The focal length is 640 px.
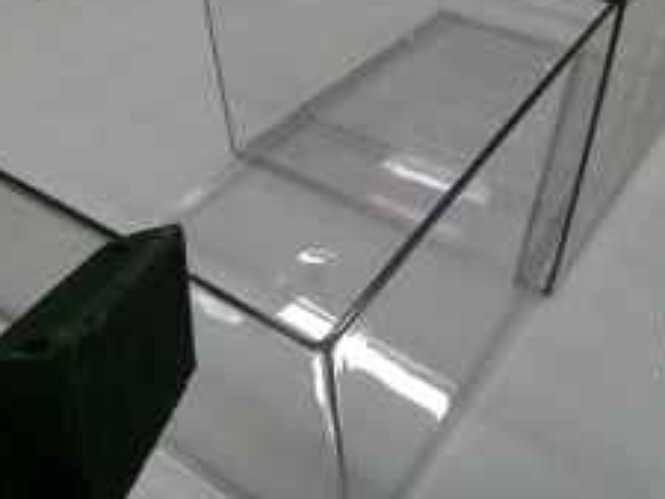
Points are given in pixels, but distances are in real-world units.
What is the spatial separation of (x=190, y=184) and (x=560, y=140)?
16.8 centimetres

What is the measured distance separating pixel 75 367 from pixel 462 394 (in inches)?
6.06

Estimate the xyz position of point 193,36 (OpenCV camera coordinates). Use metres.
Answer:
(-0.056, -0.086, 0.262)

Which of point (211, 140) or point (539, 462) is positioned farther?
point (211, 140)

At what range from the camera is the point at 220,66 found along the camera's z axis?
0.261 m

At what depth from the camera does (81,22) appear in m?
0.220

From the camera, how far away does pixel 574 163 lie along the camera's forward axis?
183mm

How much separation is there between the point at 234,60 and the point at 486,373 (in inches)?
6.27

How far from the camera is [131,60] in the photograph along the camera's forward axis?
0.245 metres

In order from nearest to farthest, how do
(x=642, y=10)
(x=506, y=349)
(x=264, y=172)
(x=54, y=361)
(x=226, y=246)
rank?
(x=54, y=361)
(x=642, y=10)
(x=506, y=349)
(x=226, y=246)
(x=264, y=172)

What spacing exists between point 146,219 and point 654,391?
7.90 inches

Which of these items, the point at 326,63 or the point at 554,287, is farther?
the point at 326,63

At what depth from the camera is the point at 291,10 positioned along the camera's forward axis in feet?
0.875

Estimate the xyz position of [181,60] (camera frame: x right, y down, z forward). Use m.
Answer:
(-0.060, -0.076, 0.262)

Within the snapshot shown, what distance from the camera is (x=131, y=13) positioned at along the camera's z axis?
23.3cm

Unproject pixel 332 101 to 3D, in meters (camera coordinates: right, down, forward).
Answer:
(0.001, -0.073, 0.319)

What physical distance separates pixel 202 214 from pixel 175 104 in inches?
1.84

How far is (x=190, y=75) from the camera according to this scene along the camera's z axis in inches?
10.59

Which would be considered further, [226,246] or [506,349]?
[226,246]

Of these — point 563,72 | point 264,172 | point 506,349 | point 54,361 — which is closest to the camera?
point 54,361

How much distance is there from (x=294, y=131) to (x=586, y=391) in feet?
0.590

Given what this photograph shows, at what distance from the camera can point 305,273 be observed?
243mm

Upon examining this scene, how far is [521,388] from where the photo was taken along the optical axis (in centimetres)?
20.1
